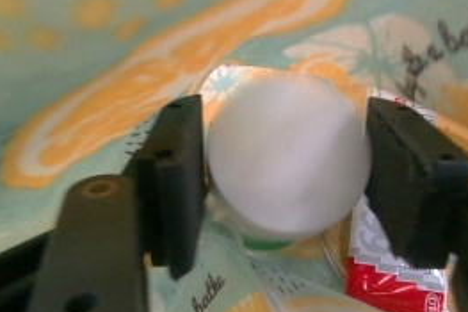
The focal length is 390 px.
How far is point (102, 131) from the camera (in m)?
0.17
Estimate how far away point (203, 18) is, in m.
0.19
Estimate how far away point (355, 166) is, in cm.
10.1
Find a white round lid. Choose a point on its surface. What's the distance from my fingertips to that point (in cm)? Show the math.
Where the fingertips would meet: pixel (276, 147), depth ≈ 10.8 cm
White round lid: pixel (287, 164), depth ≈ 9.8 cm
Forward = object depth − fingertip depth = 9.8 − 10.8 = -1.0 cm
Right of the fingertips ≈ 0.2 cm
Down from the fingertips ≈ 0.5 cm
Straight-line distance = √(forward² + right² + down²) = √((-1.0)² + 0.2² + 0.5²) = 1.1 cm
